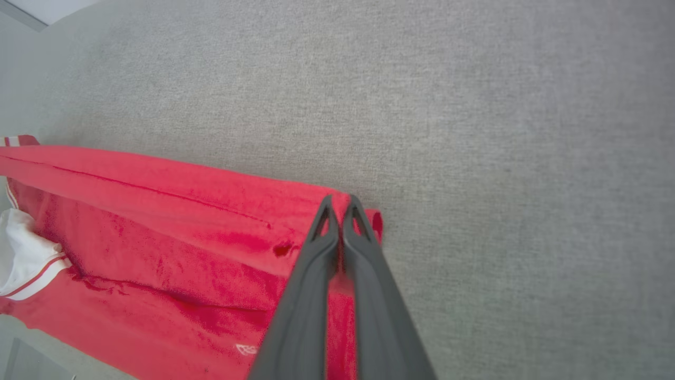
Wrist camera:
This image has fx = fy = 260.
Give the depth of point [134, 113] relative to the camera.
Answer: 25.6 centimetres
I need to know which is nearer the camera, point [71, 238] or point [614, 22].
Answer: point [614, 22]
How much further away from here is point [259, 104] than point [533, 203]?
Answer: 6.7 centimetres
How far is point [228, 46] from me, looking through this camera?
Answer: 24.2 centimetres
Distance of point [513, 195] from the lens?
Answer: 14.7 centimetres
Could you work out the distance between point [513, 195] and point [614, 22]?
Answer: 13.7 centimetres
